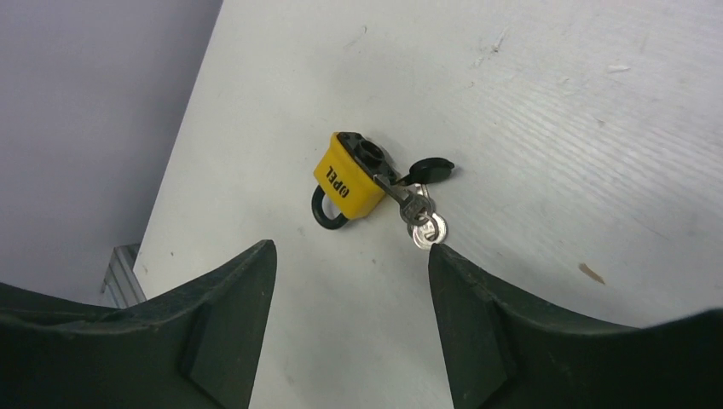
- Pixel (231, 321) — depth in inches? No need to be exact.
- 4 inches
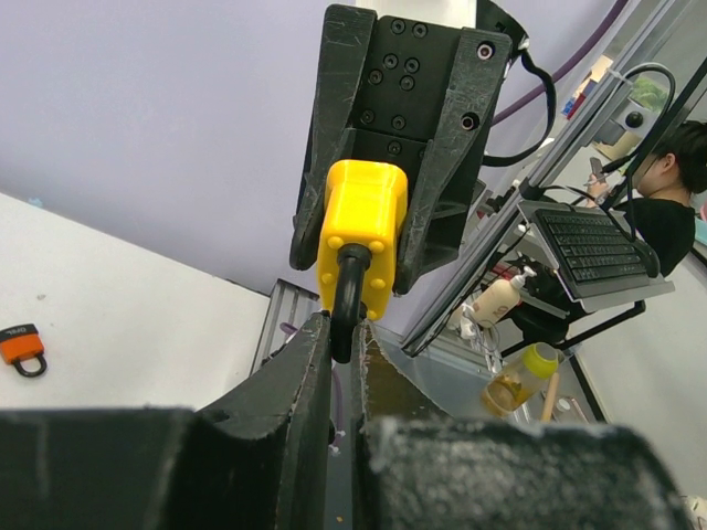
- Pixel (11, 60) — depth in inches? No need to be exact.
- 28 inches
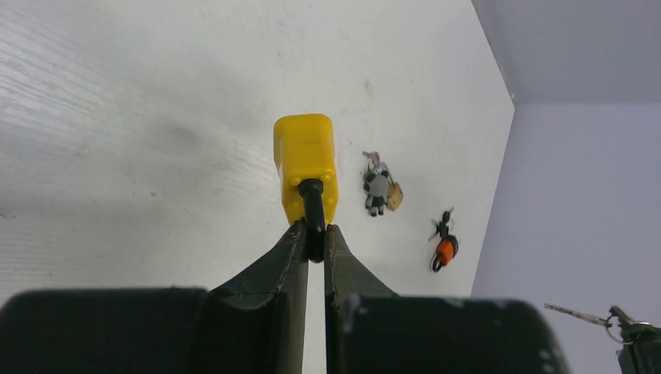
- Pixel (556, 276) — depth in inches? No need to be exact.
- 31 inches
